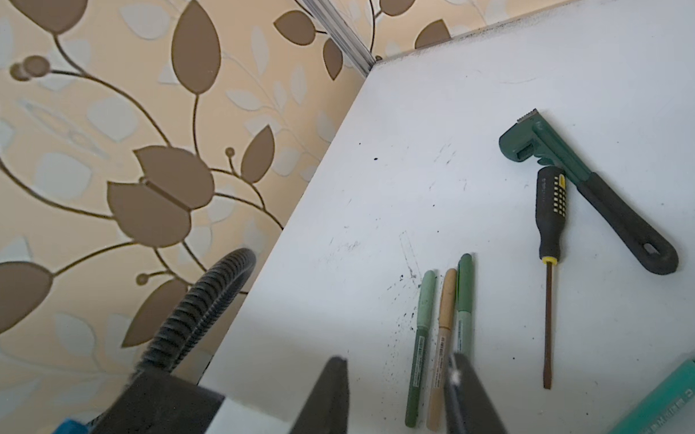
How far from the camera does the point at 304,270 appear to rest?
0.607 meters

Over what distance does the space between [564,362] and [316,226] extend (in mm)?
418

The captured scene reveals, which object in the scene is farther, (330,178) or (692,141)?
(330,178)

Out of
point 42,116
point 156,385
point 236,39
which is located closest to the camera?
point 156,385

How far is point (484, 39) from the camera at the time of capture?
1.960ft

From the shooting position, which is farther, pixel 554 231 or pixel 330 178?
pixel 330 178

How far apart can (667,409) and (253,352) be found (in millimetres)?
485

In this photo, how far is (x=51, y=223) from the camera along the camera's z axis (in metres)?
0.580

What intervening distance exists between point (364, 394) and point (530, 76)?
42.1 centimetres

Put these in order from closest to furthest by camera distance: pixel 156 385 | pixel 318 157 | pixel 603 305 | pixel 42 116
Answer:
pixel 156 385, pixel 603 305, pixel 42 116, pixel 318 157

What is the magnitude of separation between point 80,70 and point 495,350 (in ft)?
2.090

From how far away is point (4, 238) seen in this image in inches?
21.82

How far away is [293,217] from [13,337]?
38.0cm

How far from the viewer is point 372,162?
634mm

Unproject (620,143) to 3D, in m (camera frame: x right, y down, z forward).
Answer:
(0.277, -0.069, 0.352)

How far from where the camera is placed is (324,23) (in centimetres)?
80.8

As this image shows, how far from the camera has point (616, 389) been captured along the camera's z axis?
277mm

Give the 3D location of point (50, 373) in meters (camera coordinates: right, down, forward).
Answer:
(-0.386, 0.186, 0.601)

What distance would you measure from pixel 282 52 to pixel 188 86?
0.197 metres

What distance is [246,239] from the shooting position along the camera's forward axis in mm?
752

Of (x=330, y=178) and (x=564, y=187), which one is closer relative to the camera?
(x=564, y=187)

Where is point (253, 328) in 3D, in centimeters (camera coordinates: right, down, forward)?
(-13.3, 14.9, 62.2)

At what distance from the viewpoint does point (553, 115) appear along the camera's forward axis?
42.5cm
